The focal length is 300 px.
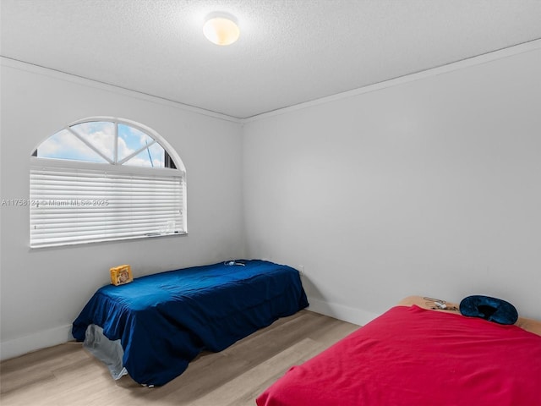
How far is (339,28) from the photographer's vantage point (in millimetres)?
2111

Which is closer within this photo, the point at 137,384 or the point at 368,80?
the point at 137,384

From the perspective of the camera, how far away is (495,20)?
2031 mm

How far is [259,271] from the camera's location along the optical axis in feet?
11.5

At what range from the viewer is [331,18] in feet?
6.54

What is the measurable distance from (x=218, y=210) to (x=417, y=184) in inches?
97.6

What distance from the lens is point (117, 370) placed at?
2.35 m

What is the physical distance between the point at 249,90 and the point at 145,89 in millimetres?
1102

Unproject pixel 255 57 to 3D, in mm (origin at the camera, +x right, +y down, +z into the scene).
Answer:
(-124, -1213, 2535)

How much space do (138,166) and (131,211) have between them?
1.70 feet

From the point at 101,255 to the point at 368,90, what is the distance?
127 inches

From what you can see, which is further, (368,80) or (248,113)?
(248,113)

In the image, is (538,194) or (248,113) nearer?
(538,194)

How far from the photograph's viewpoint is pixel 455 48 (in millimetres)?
2402

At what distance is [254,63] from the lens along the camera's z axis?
2643 mm

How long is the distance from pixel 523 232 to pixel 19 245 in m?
4.11

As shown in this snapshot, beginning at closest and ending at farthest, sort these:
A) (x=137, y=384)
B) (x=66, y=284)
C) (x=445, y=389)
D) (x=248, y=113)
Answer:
(x=445, y=389), (x=137, y=384), (x=66, y=284), (x=248, y=113)

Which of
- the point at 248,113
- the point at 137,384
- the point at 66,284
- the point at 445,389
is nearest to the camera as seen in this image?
the point at 445,389

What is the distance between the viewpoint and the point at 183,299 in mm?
2621

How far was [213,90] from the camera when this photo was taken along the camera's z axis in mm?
3297

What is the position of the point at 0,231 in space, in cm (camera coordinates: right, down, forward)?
(-223, 23, 250)

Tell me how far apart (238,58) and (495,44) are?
6.61 feet

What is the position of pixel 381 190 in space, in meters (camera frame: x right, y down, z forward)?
(1.13, -0.12, 3.09)
